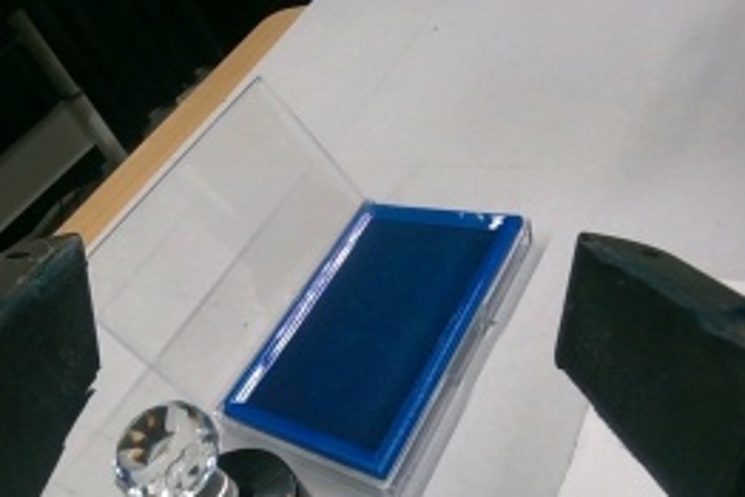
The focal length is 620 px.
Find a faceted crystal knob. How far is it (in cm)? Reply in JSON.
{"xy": [169, 475], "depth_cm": 18.2}
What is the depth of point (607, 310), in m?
0.091
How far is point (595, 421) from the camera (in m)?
0.212
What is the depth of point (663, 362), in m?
0.081
